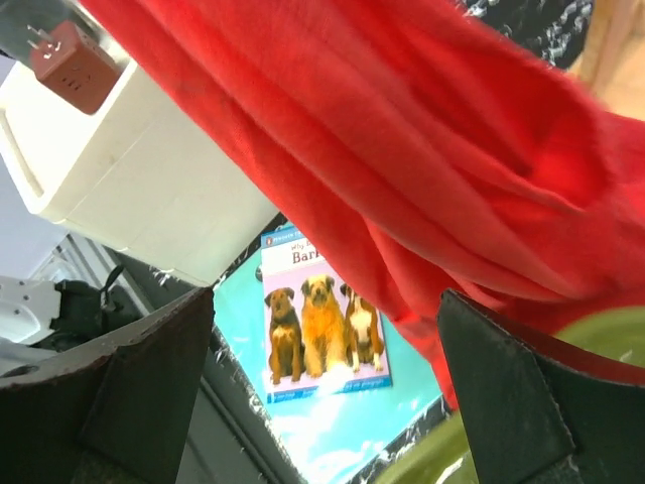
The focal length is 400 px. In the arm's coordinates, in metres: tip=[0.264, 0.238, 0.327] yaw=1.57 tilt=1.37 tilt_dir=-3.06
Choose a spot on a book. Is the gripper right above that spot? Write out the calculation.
Book: at (324, 340)
Where the gripper would land: (437, 394)
Gap right in the picture ≈ -0.124 m
Gap up in the picture ≈ 0.067 m
Picture right, in the arm's axes = (cos(yaw), sin(yaw)) = (cos(1.57), sin(1.57)) = (0.001, 1.000)
Picture up, in the arm's axes = (-sin(yaw), cos(yaw)) = (-1.000, 0.001)
Move = gap right × picture right + gap up × picture up = -0.124 × (0.001, 1.000) + 0.067 × (-1.000, 0.001) = (-0.067, -0.124) m
Goal = tip + move = (0.264, 0.238) + (-0.067, -0.124) = (0.197, 0.114) m
Length of the move = √((-0.067)² + (-0.124)²) = 0.141 m
Lined up (within 0.02 m)? 0.141 ≥ 0.02, so no
